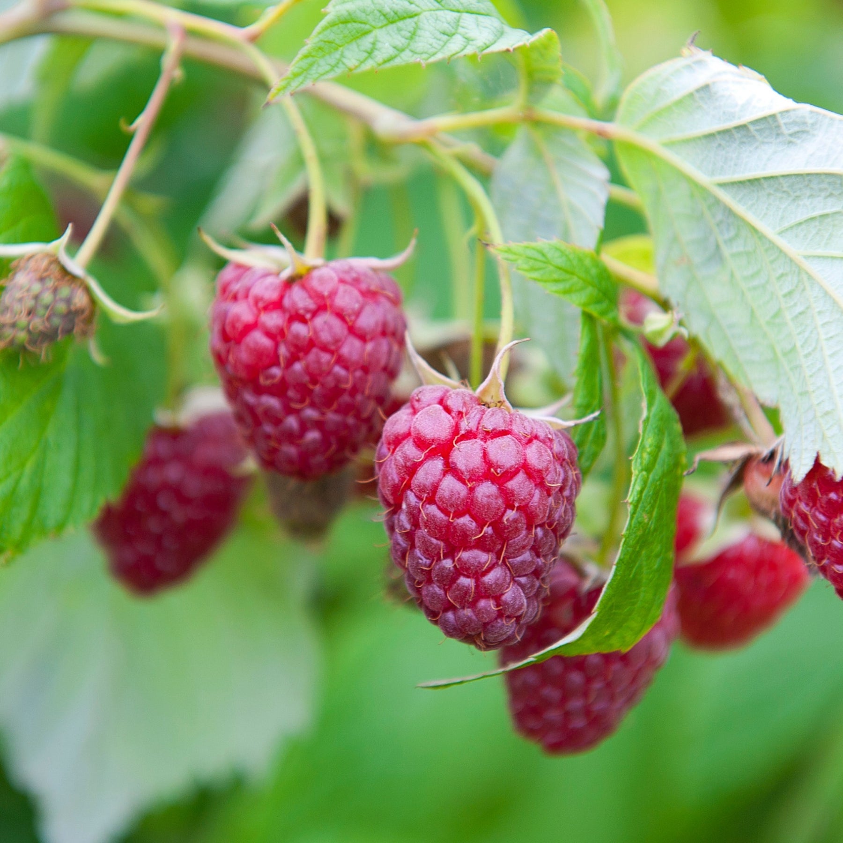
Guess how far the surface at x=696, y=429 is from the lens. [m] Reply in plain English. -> The estimated depth of the surface at x=696, y=429 from the camera is 0.177 m.
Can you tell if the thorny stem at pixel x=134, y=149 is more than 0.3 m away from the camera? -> No
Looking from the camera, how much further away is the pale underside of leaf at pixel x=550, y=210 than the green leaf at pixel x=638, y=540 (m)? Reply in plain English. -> Along the optical axis, the pale underside of leaf at pixel x=550, y=210 is offset behind the green leaf at pixel x=638, y=540 by 0.021 m.
